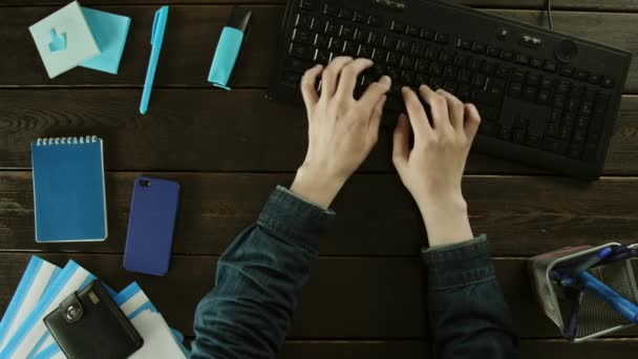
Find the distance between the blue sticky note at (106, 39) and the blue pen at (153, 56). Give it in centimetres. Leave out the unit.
7
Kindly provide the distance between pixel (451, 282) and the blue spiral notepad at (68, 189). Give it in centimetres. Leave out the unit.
49
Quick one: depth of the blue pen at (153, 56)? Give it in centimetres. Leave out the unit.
81
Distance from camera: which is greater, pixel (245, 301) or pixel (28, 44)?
pixel (28, 44)
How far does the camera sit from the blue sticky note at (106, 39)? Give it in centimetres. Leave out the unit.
83
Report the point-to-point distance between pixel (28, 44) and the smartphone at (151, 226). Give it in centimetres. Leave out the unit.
29
